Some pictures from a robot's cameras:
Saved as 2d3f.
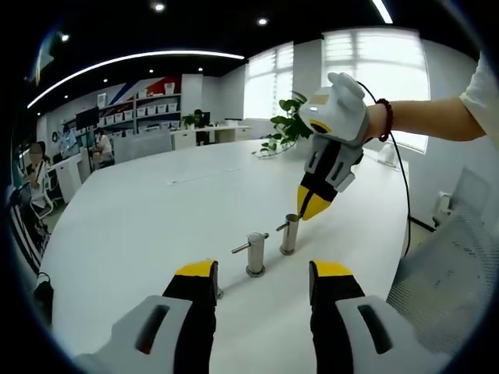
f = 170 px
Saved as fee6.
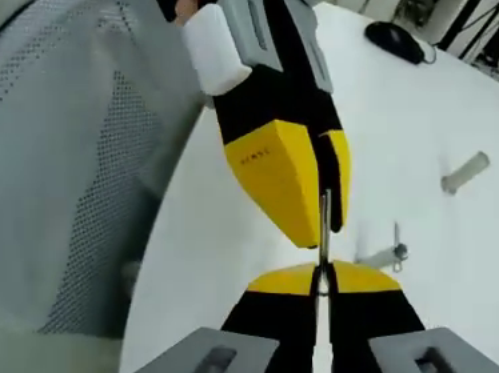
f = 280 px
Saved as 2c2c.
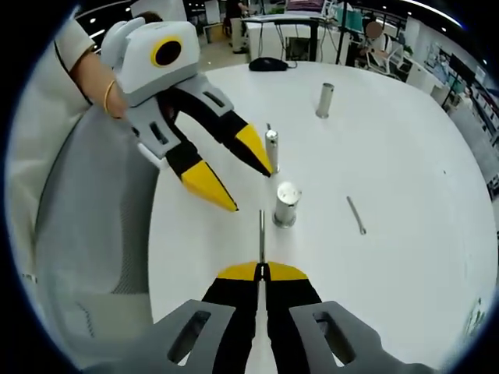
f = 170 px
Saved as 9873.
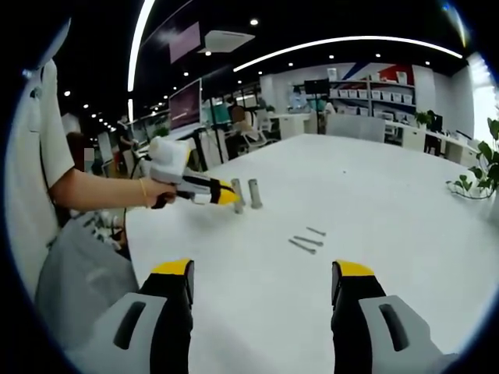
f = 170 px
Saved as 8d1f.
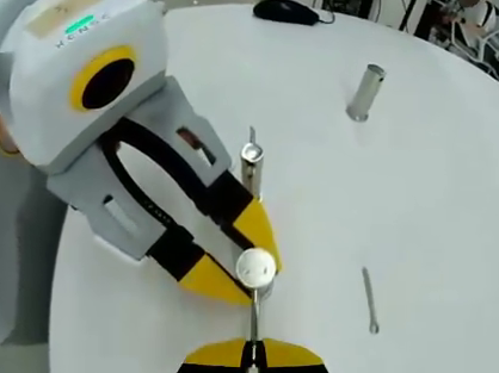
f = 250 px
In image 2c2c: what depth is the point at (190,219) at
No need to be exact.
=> 0.2 meters
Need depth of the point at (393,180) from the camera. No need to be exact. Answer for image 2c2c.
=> 0.2 meters
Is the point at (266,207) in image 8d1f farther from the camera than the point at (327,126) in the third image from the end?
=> no
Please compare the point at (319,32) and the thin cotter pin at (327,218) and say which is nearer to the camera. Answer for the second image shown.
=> the thin cotter pin at (327,218)
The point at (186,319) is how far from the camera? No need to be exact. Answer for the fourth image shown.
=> 0.1 meters
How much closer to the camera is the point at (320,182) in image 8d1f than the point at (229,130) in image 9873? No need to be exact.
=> 2.1 meters
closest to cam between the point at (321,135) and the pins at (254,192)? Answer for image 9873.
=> the pins at (254,192)
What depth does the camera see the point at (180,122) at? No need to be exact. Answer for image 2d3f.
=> 4.3 meters
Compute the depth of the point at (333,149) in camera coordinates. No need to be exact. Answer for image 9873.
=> 0.7 meters
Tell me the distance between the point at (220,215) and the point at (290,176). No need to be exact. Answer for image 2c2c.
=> 0.1 meters
